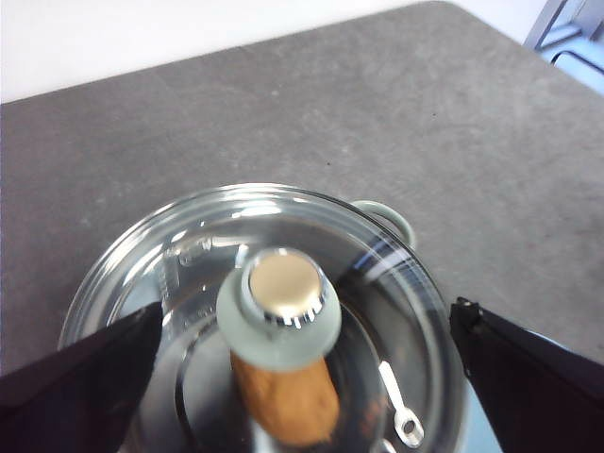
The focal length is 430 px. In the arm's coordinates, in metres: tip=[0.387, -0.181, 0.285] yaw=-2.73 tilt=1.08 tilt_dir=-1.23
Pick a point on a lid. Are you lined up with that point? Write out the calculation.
Lid: pixel (273, 322)
Going straight down, the gripper lands: below the image
Error right in the image ≈ -0.008 m
Error up in the image ≈ 0.042 m
Image right, in the arm's axes = (cos(yaw), sin(yaw)) = (cos(-2.73), sin(-2.73)) = (-0.916, -0.400)
Image up, in the arm's axes = (-sin(yaw), cos(yaw)) = (0.400, -0.916)
Move = error right × image right + error up × image up = -0.008 × (-0.916, -0.400) + 0.042 × (0.400, -0.916) = (0.024, -0.035) m
Goal = tip + move = (0.387, -0.181) + (0.024, -0.035) = (0.411, -0.216) m
Length of the move = √(0.024² + (-0.035)²) = 0.042 m
Lined up (within 0.02 m)? 0.042 ≥ 0.02, so no
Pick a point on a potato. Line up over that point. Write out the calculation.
Potato: pixel (289, 400)
Going straight down, the gripper lands: below the image
Error right in the image ≈ 0.008 m
Error up in the image ≈ 0.031 m
Image right, in the arm's axes = (cos(yaw), sin(yaw)) = (cos(-2.73), sin(-2.73)) = (-0.916, -0.400)
Image up, in the arm's axes = (-sin(yaw), cos(yaw)) = (0.400, -0.916)
Move = error right × image right + error up × image up = 0.008 × (-0.916, -0.400) + 0.031 × (0.400, -0.916) = (0.005, -0.032) m
Goal = tip + move = (0.387, -0.181) + (0.005, -0.032) = (0.392, -0.213) m
Length of the move = √(0.005² + (-0.032)²) = 0.032 m
Lined up before moving (within 0.02 m)? 0.032 ≥ 0.02, so no
